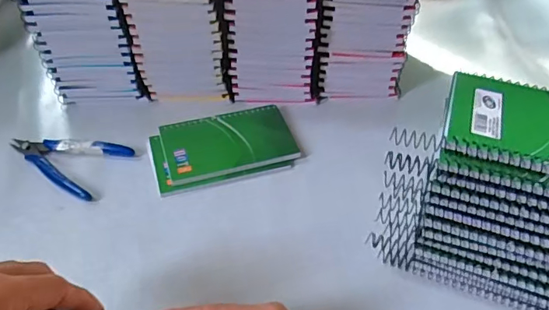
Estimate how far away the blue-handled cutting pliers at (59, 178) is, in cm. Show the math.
Edge pixels: (10, 145), (135, 152)
Real size across the line of sight ≈ 12.5 cm
Size in the image = sqrt((135 - 10)^2 + (152 - 145)^2) = 125 px
Focal length ≈ 480 px
Distance from the camera = focal length * real size / size in the image = 480 * 12.5 / 125 = 48.0 cm
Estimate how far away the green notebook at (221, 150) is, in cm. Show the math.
Edge pixels: (164, 157), (289, 129)
Real size across the line of sight ≈ 13.1 cm
Size in the image = sqrt((289 - 164)^2 + (157 - 129)^2) = 128 px
Distance from the camera = focal length * real size / size in the image = 480 * 13.1 / 128 = 49.1 cm
